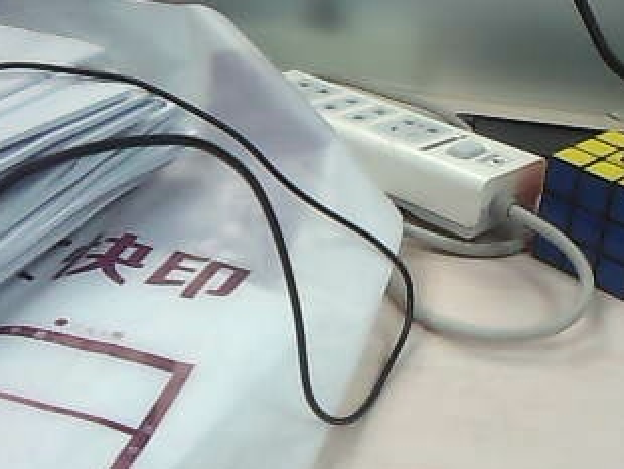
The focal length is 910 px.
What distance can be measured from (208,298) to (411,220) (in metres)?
0.15

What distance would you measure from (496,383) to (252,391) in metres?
0.11

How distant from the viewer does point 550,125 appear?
24.34 inches

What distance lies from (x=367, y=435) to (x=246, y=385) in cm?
5.2

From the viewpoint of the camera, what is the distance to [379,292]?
376mm

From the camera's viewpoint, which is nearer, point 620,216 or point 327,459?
point 327,459

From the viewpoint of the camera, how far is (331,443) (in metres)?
0.34

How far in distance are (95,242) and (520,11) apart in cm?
37.0

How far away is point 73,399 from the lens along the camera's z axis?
0.31 m

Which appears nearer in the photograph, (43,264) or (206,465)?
(206,465)

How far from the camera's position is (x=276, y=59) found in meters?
0.68

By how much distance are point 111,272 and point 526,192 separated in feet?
0.69

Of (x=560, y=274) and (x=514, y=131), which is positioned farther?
(x=514, y=131)

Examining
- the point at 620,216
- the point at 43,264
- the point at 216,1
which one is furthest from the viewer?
the point at 216,1

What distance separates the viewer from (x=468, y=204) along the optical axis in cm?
44.6

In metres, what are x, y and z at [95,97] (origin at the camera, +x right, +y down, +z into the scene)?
(-0.089, -0.057, 0.396)

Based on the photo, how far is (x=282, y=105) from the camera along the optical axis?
0.46m

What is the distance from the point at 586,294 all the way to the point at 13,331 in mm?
238

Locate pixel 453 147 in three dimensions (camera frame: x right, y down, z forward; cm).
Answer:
(7.4, -4.6, 47.5)

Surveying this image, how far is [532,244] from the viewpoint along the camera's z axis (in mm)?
464

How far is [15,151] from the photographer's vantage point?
362 mm

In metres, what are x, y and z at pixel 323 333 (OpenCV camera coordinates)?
(0.004, 0.038, 0.357)

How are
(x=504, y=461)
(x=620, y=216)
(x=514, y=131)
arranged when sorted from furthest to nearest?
1. (x=514, y=131)
2. (x=620, y=216)
3. (x=504, y=461)
